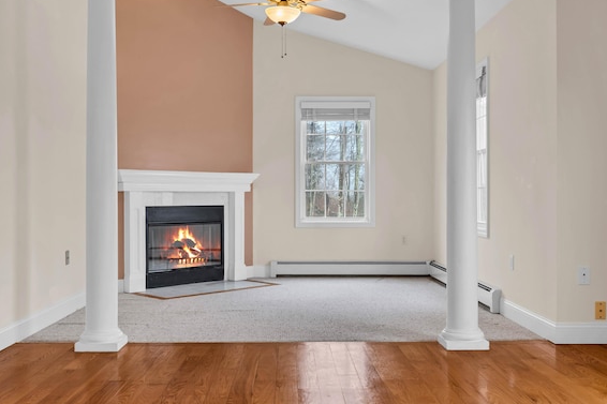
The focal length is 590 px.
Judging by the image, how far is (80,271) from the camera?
218 inches

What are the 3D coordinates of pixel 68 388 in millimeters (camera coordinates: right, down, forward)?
(-1273, 1009, 3166)

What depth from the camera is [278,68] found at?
7.69m

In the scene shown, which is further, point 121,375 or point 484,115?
point 484,115

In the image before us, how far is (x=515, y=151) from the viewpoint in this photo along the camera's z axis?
16.1 ft

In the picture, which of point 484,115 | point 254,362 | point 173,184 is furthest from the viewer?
point 173,184

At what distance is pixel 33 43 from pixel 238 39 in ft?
11.2

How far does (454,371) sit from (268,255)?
4.40 m

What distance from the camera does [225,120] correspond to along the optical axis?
292 inches

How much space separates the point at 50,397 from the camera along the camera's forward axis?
3029mm

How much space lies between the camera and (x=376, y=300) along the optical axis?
19.6ft

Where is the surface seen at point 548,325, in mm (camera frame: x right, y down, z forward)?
(1748, 880, 4257)

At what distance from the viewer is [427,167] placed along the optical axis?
785 centimetres

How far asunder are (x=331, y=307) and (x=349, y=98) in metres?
3.22

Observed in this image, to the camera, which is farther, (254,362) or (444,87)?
(444,87)

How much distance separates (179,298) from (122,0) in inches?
136

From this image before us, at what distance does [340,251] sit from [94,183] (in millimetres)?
4340

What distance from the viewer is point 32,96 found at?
4.45 m

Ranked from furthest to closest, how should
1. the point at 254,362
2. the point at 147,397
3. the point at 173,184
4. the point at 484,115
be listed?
the point at 173,184 > the point at 484,115 > the point at 254,362 > the point at 147,397

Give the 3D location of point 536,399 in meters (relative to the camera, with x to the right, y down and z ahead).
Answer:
(1.18, 1.00, 3.03)

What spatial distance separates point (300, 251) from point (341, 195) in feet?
3.03

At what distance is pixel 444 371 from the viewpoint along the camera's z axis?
351cm

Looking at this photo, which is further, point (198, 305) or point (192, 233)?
point (192, 233)
